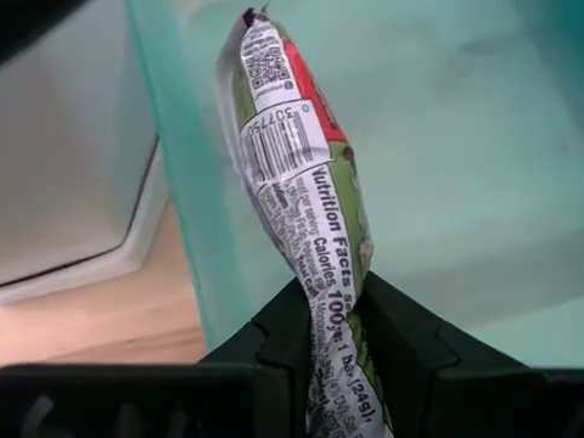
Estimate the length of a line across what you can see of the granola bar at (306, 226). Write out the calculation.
Actual size: about 2.4 cm
Edges: (269, 237), (364, 211)
Size in pixels = sqrt((364 - 269)^2 + (237 - 211)^2) = 98 px
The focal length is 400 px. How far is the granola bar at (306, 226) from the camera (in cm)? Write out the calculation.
Depth = focal length * actual size / size in pixels = 400 * 2.4 / 98 = 9.8 cm
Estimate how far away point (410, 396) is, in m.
0.066
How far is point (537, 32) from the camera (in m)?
0.195
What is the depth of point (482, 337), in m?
0.166
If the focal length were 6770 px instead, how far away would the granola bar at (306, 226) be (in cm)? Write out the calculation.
Depth = focal length * actual size / size in pixels = 6770 * 2.4 / 98 = 165.8 cm
